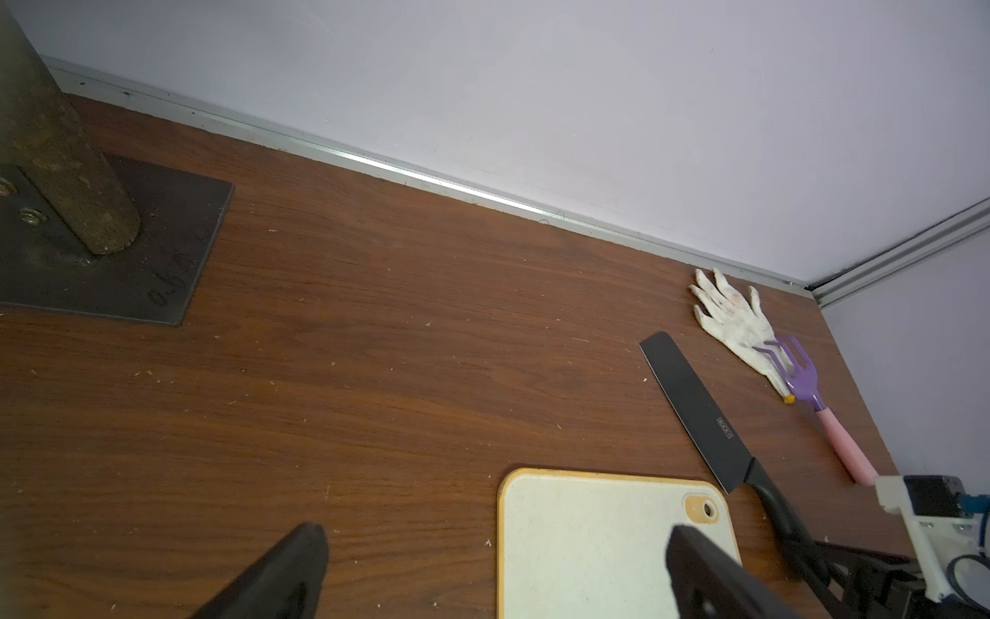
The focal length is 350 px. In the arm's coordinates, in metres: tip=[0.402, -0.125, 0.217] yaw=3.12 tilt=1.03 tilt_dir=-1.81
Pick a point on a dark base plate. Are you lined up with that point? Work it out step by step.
Dark base plate: pixel (135, 284)
Spot straight below the gripper: (407, 539)
Error right in the picture ~ -0.228 m
Error up in the picture ~ 0.162 m
Picture right, in the arm's axes = (cos(yaw), sin(yaw)) = (cos(3.12), sin(3.12)) = (-1.000, 0.022)
Picture up, in the arm's axes = (-sin(yaw), cos(yaw)) = (-0.022, -1.000)
Move = error right * picture right + error up * picture up = -0.228 * (-1.000, 0.022) + 0.162 * (-0.022, -1.000) = (0.224, -0.167) m
Target = tip + move = (0.402, -0.125) + (0.224, -0.167) = (0.626, -0.292) m
Distance to move = sqrt(0.224**2 + (-0.167)**2) = 0.279 m
Lined up (within 0.02 m)? 0.279 >= 0.02, so no
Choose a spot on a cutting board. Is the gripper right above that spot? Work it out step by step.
Cutting board: pixel (586, 527)
Spot straight below the gripper: (407, 539)
Error right in the picture ~ 0.152 m
Error up in the picture ~ 0.008 m
Picture right, in the arm's axes = (cos(yaw), sin(yaw)) = (cos(3.12), sin(3.12)) = (-1.000, 0.022)
Picture up, in the arm's axes = (-sin(yaw), cos(yaw)) = (-0.022, -1.000)
Move = error right * picture right + error up * picture up = 0.152 * (-1.000, 0.022) + 0.008 * (-0.022, -1.000) = (-0.152, -0.005) m
Target = tip + move = (0.402, -0.125) + (-0.152, -0.005) = (0.250, -0.130) m
Distance to move = sqrt((-0.152)**2 + (-0.005)**2) = 0.152 m
Lined up (within 0.02 m)? 0.152 >= 0.02, so no
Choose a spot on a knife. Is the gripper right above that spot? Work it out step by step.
Knife: pixel (737, 469)
Spot straight below the gripper: (407, 539)
Error right in the picture ~ 0.362 m
Error up in the picture ~ 0.064 m
Picture right, in the arm's axes = (cos(yaw), sin(yaw)) = (cos(3.12), sin(3.12)) = (-1.000, 0.022)
Picture up, in the arm's axes = (-sin(yaw), cos(yaw)) = (-0.022, -1.000)
Move = error right * picture right + error up * picture up = 0.362 * (-1.000, 0.022) + 0.064 * (-0.022, -1.000) = (-0.363, -0.056) m
Target = tip + move = (0.402, -0.125) + (-0.363, -0.056) = (0.039, -0.181) m
Distance to move = sqrt((-0.363)**2 + (-0.056)**2) = 0.367 m
Lined up (within 0.02 m)? 0.367 >= 0.02, so no
